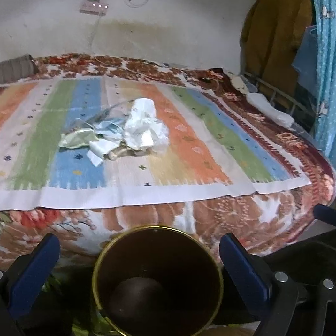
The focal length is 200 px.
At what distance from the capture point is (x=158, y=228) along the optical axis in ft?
1.290

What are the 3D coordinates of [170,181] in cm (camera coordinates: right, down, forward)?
(0.5, 3.0, 43.4)

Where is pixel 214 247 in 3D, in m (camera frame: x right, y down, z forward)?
(0.134, 0.216, 0.500)

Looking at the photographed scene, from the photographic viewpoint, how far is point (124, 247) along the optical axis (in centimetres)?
38.4

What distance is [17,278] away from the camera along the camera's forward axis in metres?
0.052

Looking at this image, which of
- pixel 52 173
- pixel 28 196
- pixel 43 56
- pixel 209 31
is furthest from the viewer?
pixel 209 31

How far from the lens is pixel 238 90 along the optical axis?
51.05 inches

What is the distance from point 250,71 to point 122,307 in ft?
5.529

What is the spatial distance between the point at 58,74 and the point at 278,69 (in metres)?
1.405

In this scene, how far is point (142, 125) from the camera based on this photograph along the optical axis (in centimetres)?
43.4

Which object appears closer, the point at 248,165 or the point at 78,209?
the point at 78,209

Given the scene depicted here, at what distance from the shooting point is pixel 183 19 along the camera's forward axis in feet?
3.665

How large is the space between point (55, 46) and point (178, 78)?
894mm

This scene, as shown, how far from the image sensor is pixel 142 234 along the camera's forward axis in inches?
15.30

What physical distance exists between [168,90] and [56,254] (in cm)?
104.3

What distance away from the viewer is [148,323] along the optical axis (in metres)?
0.389

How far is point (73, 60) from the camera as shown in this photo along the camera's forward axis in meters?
1.069

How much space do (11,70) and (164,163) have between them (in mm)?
1139

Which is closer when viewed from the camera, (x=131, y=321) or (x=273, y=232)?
(x=131, y=321)

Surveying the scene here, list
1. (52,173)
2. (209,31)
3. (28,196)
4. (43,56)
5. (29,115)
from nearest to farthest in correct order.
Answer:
(28,196), (52,173), (29,115), (43,56), (209,31)

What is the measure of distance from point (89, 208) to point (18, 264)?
0.937 feet

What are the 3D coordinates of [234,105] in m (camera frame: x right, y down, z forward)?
(0.424, -0.396, 1.145)

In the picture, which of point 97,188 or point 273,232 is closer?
point 97,188
